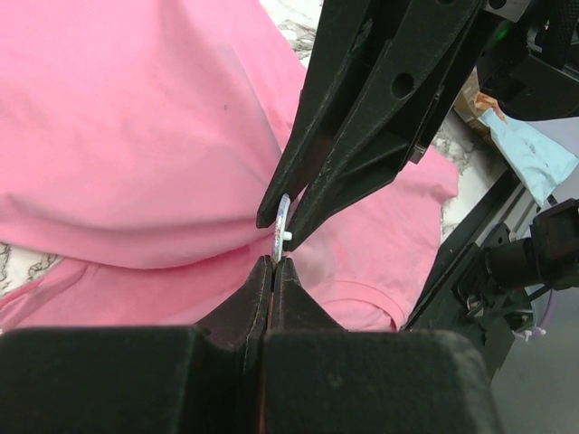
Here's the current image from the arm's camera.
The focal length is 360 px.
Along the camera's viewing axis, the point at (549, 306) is 53.9 cm out.
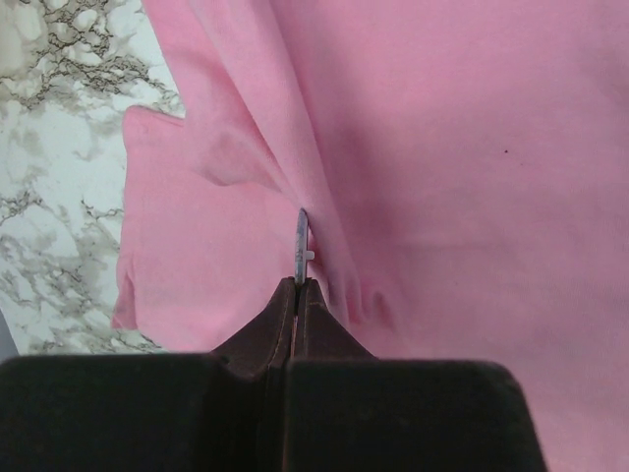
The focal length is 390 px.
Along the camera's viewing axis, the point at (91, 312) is 35.2 cm out.
